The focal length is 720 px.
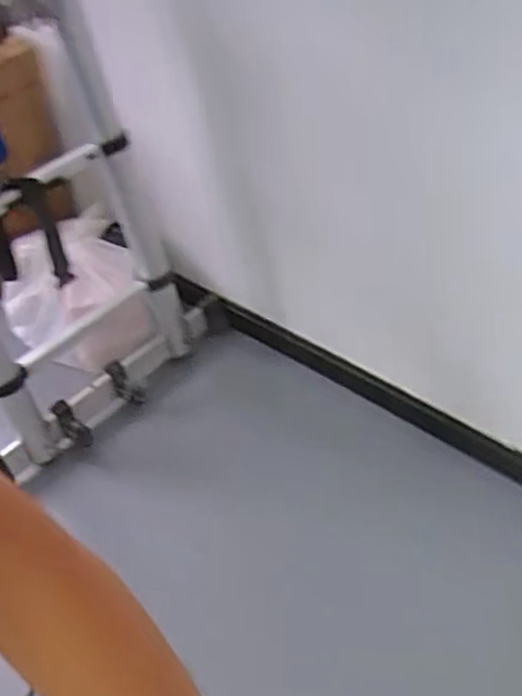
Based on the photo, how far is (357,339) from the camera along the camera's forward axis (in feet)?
4.826

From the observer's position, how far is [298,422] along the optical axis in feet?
5.084

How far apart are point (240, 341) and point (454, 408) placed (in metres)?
0.487

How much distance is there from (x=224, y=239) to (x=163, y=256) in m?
0.199

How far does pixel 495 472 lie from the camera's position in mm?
1384

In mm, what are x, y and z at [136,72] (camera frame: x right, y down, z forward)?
(-224, -494, 1301)

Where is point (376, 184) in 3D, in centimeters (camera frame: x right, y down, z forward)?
(17.8, -25.4, 114.7)

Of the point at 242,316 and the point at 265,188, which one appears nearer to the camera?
the point at 265,188

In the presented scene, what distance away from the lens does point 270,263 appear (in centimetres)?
146.4

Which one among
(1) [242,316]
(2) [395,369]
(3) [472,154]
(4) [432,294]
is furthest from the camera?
(1) [242,316]

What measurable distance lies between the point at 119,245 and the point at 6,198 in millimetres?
368

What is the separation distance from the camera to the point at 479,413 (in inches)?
53.96

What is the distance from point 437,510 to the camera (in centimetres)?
144.0

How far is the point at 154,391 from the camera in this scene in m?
1.554

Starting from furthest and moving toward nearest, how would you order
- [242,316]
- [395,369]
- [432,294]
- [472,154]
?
[242,316], [395,369], [432,294], [472,154]

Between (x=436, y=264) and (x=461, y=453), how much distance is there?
0.401 metres

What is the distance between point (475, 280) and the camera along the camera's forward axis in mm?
1220

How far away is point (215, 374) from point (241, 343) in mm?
96

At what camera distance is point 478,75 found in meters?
1.098

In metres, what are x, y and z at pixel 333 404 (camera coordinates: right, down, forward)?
(0.155, 0.122, 1.553)

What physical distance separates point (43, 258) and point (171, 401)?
0.401 m

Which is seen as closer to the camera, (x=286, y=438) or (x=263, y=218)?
(x=263, y=218)

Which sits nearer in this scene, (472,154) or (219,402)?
(472,154)
